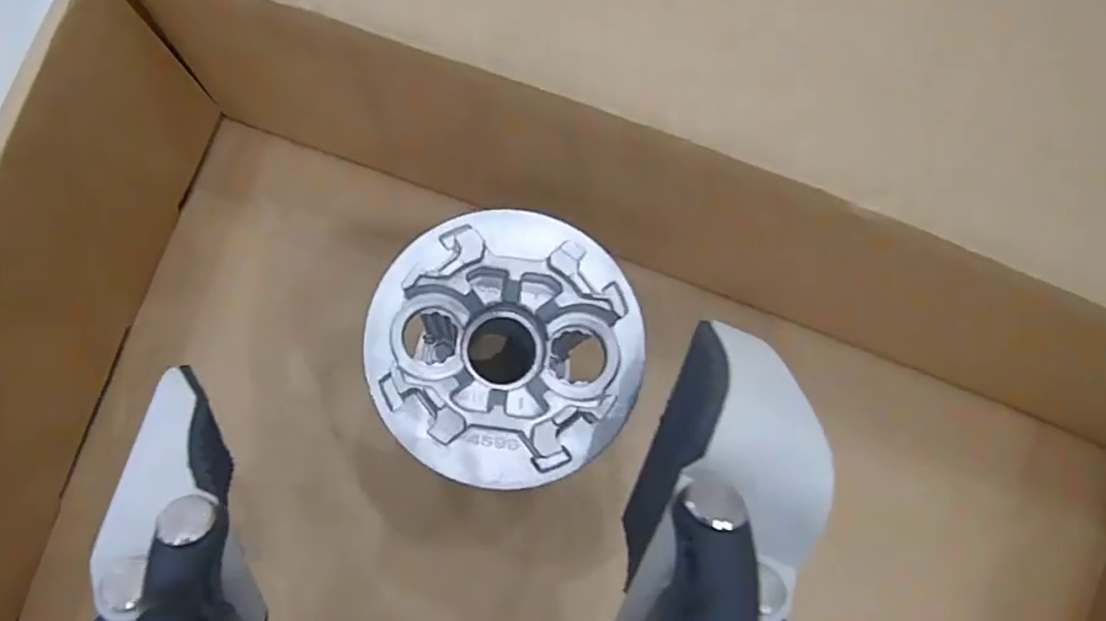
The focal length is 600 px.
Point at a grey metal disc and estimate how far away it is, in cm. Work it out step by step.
Location: (506, 364)
Opposite edges: (363, 349), (644, 349)
Span in the image = 644 - 363 = 281 px
Physical span ≈ 5.5 cm
Depth = focal length × physical span / span in the image = 600 × 5.5 / 281 = 11.7 cm
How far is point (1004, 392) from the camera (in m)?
0.167
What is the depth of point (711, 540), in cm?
7.6
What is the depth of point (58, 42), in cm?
11.9
